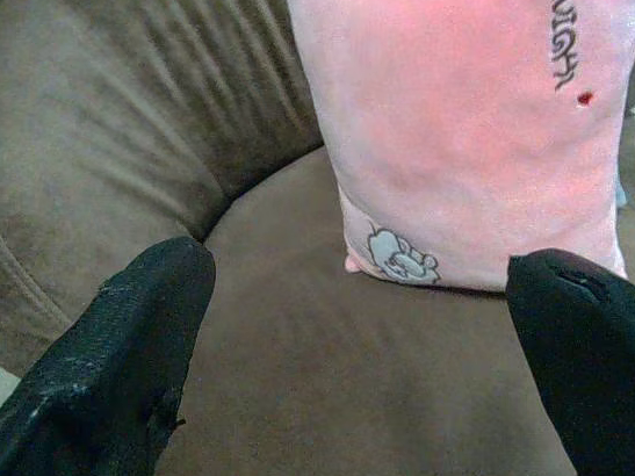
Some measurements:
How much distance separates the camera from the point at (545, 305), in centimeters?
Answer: 8.7
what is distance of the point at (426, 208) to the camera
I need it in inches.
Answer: 16.5
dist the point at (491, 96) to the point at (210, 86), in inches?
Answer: 15.2
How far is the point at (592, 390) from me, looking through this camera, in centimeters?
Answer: 7.6
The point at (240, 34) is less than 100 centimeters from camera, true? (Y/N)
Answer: Y
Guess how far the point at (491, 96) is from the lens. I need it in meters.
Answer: 0.333
